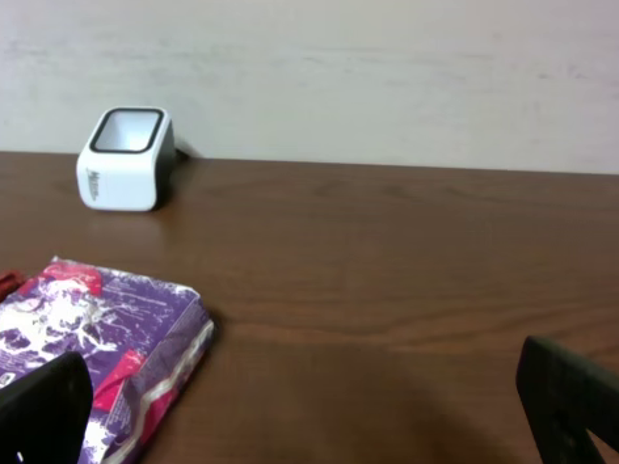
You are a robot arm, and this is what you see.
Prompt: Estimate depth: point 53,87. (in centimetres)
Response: I'd say 57 centimetres.

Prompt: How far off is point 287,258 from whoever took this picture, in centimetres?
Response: Roughly 41 centimetres from the viewpoint.

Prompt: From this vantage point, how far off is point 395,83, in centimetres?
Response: It's roughly 55 centimetres from the lens.

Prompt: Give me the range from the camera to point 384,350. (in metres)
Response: Roughly 0.32 metres.

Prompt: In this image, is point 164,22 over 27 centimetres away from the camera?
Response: Yes

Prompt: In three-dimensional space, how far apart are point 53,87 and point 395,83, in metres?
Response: About 0.46 metres, straight-line.

